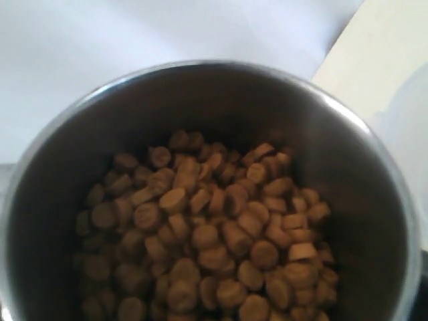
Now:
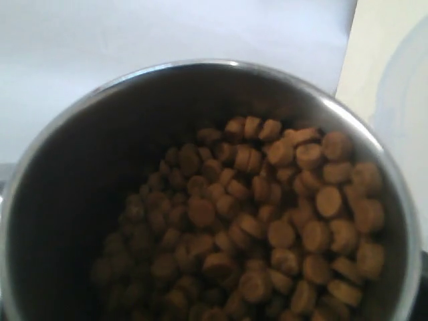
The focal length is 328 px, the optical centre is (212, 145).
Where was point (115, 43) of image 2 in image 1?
out of view
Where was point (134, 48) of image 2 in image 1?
out of view
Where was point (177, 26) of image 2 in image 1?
out of view
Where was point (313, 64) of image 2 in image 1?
[287, 67]
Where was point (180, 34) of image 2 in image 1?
out of view
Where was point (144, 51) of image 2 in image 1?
out of view
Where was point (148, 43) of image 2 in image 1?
out of view
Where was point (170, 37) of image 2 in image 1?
out of view
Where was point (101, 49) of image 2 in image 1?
out of view
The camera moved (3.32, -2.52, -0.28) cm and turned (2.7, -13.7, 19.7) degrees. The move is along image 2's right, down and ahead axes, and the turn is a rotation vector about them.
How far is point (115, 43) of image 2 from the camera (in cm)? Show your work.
Same point in image 1: out of view, so can't triangulate
Estimated depth ~ 31.6 cm
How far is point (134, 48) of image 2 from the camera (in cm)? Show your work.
Same point in image 1: out of view, so can't triangulate
Estimated depth ~ 32.4 cm
